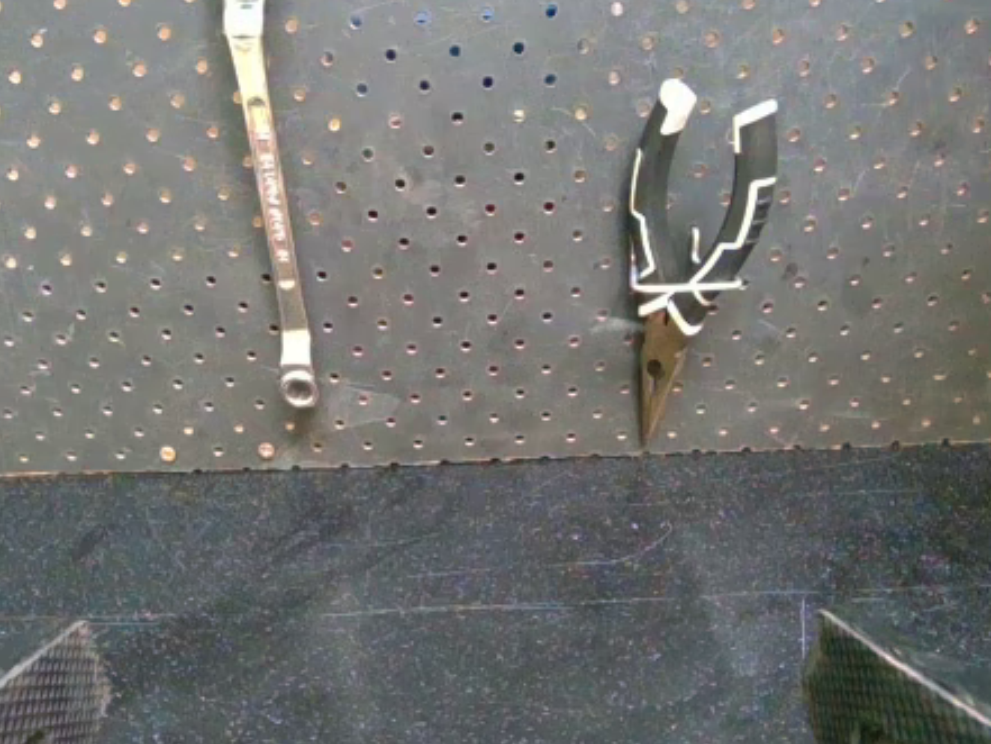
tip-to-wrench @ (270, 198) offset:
8.5 cm to the left; 0.9 cm up; 23.6 cm forward
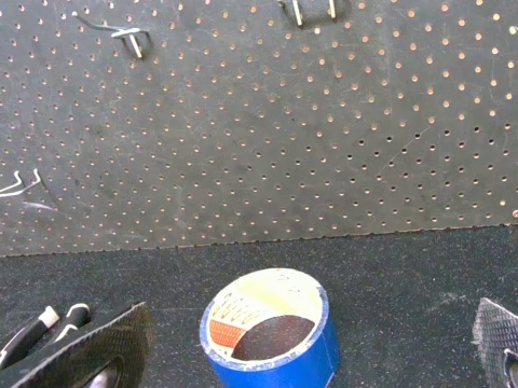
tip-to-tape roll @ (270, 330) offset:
3.8 cm to the left; 15.9 cm down; 12.9 cm forward
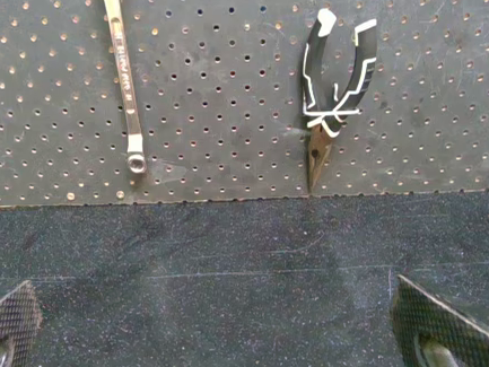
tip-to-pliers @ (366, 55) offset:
10.7 cm to the right; 2.5 cm up; 21.7 cm forward
